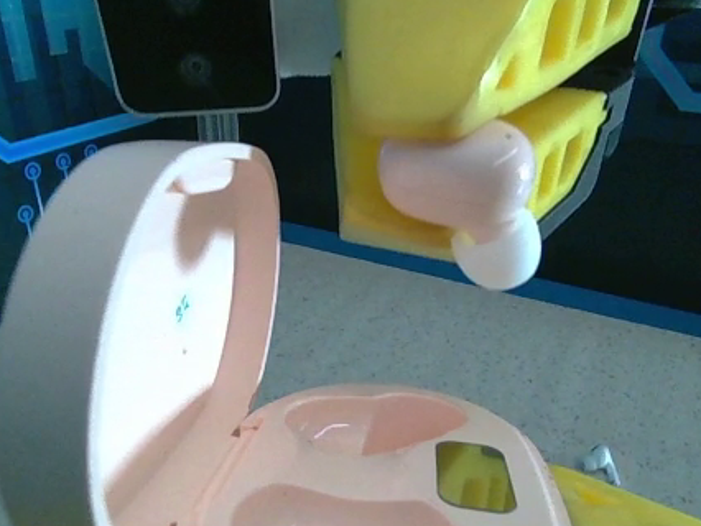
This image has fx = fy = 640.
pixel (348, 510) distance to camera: 7.4 cm
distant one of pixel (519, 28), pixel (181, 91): pixel (181, 91)
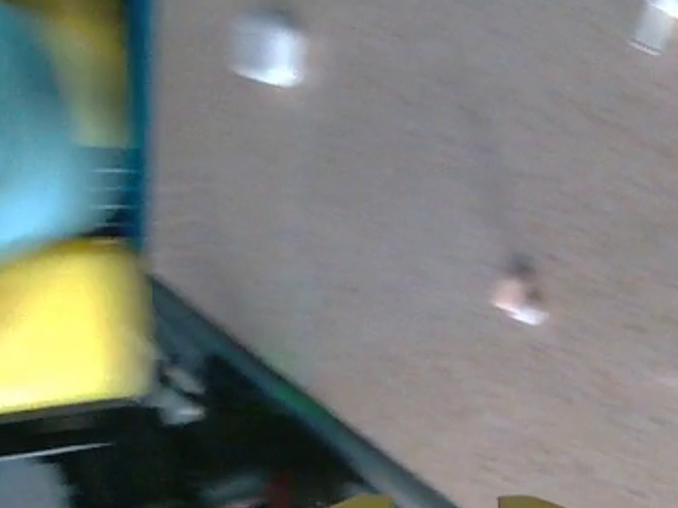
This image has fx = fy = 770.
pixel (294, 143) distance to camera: 51.2 cm
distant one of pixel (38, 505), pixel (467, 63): pixel (38, 505)
